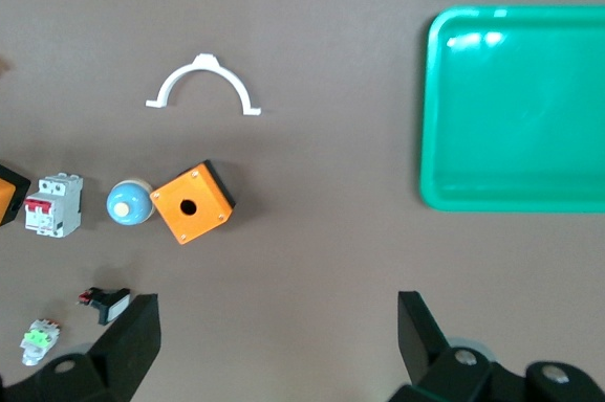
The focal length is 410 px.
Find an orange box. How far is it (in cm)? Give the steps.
Location: (194, 203)
Edge pixels: (165, 220), (223, 185)
Apparent size = sqrt((223 - 165)^2 + (220 - 185)^2) = 68 px
True size: about 8.5 cm
Depth = focal length * true size / apparent size = 410 * 8.5 / 68 = 51.2 cm
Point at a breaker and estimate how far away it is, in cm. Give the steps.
Location: (55, 207)
Edge pixels: (51, 235), (54, 176)
Apparent size = sqrt((54 - 51)^2 + (235 - 176)^2) = 59 px
True size: about 7.9 cm
Depth = focal length * true size / apparent size = 410 * 7.9 / 59 = 54.9 cm
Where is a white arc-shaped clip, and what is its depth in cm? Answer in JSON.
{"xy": [203, 62], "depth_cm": 52.7}
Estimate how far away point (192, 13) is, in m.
0.53
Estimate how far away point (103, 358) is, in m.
0.11
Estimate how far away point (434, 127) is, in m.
0.53
